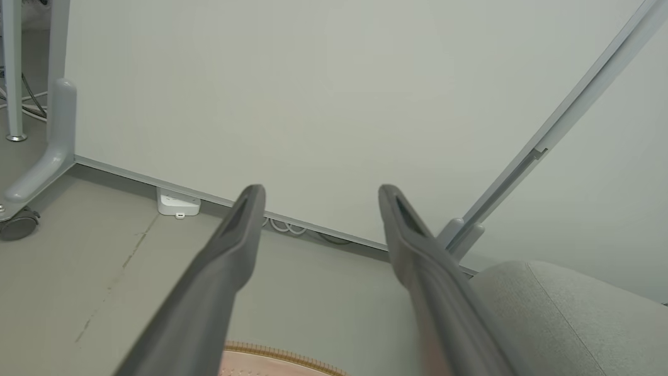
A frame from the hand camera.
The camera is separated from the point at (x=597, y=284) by 61.4 cm.
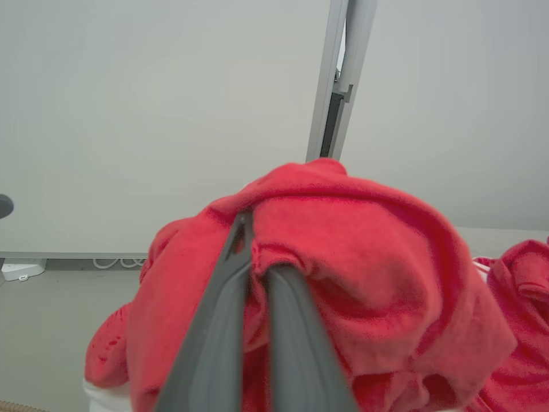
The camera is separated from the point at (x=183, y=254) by 9.0 cm.
